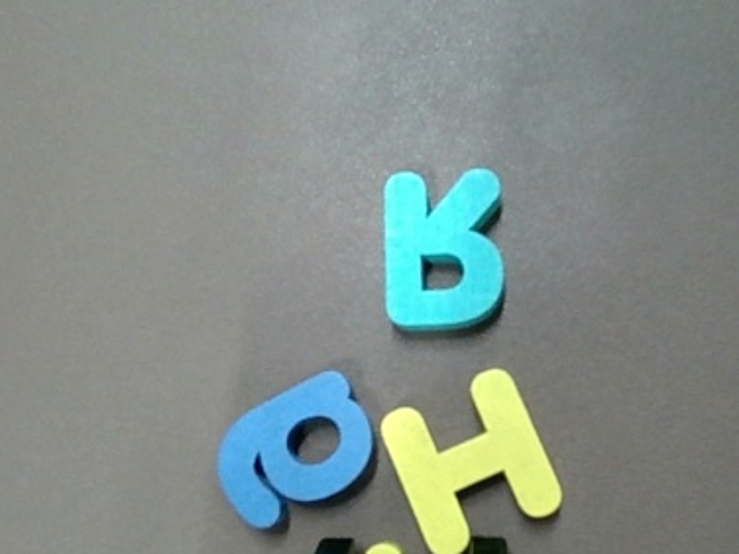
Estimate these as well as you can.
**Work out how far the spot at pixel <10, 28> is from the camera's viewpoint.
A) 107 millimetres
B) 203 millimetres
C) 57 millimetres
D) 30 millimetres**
B)

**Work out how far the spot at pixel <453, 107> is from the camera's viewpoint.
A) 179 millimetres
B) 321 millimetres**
A)

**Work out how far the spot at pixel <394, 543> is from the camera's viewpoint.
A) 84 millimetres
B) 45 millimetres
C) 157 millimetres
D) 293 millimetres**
C)

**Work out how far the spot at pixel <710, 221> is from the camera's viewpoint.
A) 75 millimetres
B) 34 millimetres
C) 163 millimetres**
C)

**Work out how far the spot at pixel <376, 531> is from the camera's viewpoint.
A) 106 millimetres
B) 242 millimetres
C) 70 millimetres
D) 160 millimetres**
D)

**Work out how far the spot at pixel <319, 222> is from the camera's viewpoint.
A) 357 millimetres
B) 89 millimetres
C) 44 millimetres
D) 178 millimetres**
D)

